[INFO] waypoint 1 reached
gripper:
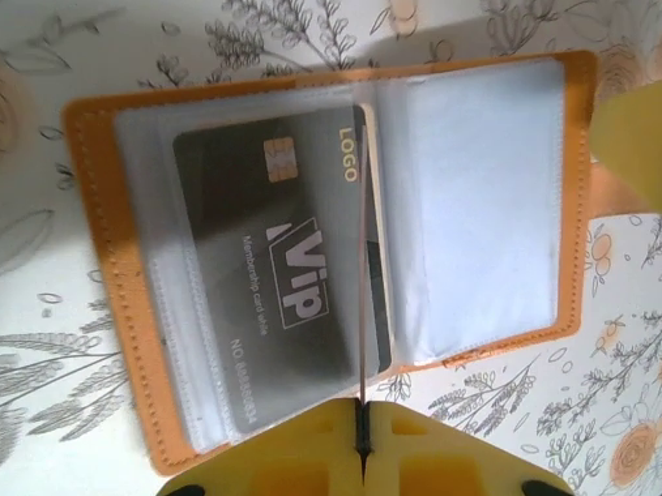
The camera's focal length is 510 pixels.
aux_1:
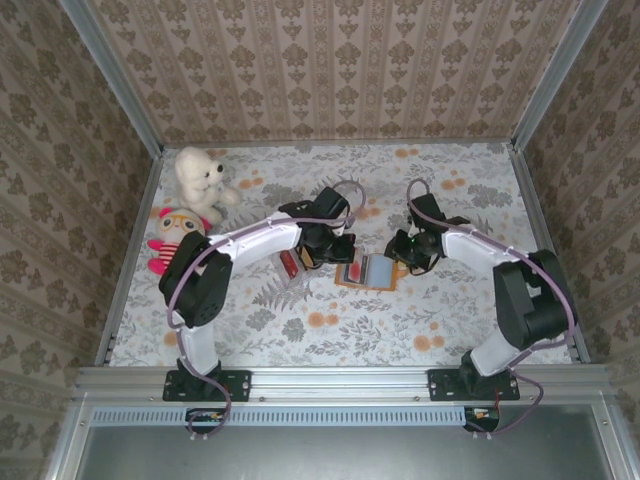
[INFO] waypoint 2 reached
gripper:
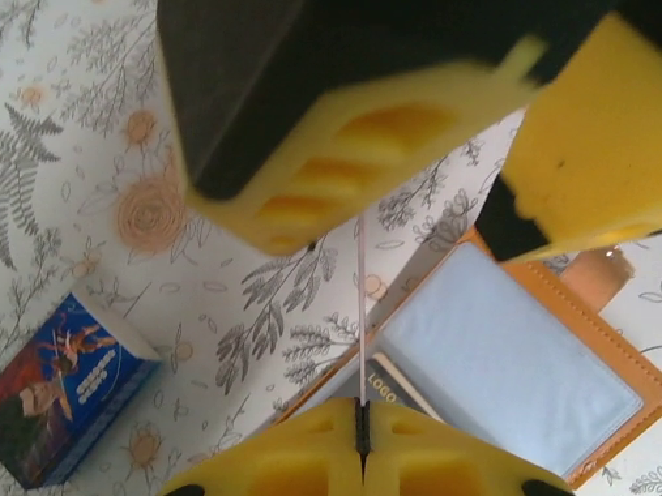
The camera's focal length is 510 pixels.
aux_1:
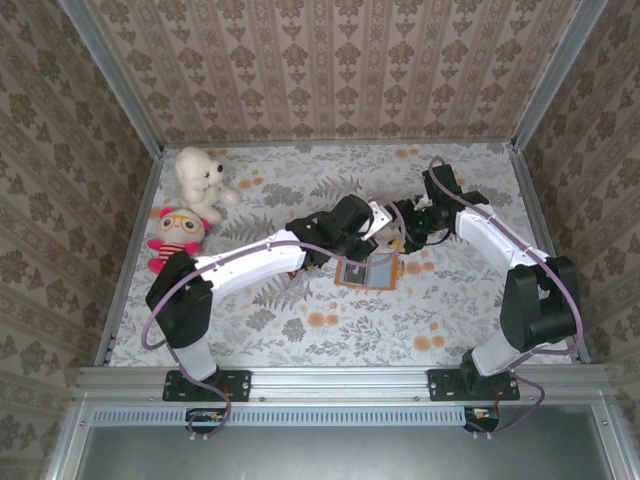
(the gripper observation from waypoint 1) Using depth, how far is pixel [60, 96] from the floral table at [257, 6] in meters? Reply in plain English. That's roughly 0.053 metres.
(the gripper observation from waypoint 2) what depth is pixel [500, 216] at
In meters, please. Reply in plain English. 0.126 metres from the camera.
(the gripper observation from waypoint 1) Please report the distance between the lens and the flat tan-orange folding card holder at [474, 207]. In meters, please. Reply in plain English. That's 0.161 metres.
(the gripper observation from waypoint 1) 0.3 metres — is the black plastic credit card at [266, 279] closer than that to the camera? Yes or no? Yes
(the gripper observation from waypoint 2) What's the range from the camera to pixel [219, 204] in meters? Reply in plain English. Its depth is about 0.063 metres.
